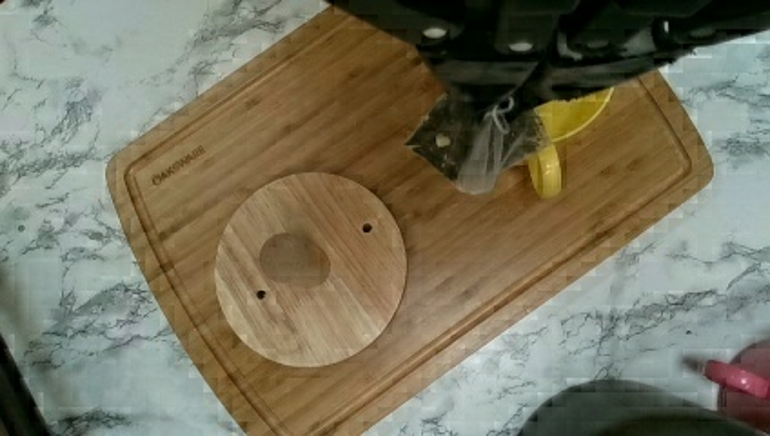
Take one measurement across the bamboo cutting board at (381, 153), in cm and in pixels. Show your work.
True size ≈ 29.3 cm
Opposite edges: (296, 31), (503, 328)
Apparent size = √((503 - 296)² + (328 - 31)²) = 362 px
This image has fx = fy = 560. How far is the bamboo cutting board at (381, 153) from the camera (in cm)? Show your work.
Depth = focal length · true size / apparent size = 560 · 29.3 / 362 = 45.3 cm
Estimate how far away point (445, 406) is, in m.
0.425
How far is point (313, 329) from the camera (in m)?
0.401
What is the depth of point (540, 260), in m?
0.421
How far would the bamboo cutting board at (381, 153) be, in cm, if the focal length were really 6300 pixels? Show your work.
Depth = focal length · true size / apparent size = 6300 · 29.3 / 362 = 509.9 cm
